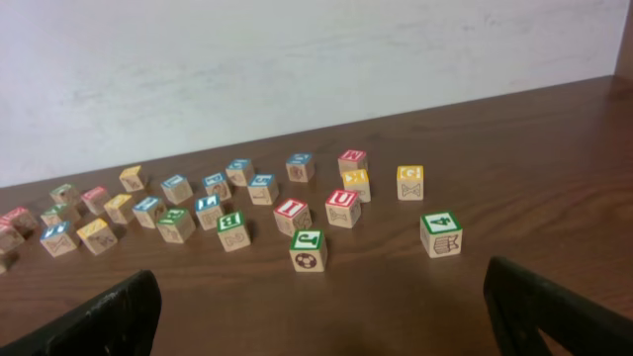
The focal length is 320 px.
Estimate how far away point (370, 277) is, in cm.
30.2
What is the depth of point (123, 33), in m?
0.53
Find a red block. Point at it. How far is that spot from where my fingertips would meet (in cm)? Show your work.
Where the fingertips would meet: at (312, 294), depth: about 9.5 cm
Red block: at (293, 212), depth: about 35.9 cm
Ahead = object depth - fingertip depth = 35.9 - 9.5 = 26.4 cm
Right of the fingertips: about -2.2 cm
Down from the fingertips: about 0.5 cm
Total distance = sqrt(ahead^2 + right^2 + down^2) = sqrt(26.4^2 + (-2.2)^2 + 0.5^2) = 26.5 cm
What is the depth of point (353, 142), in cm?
54.6
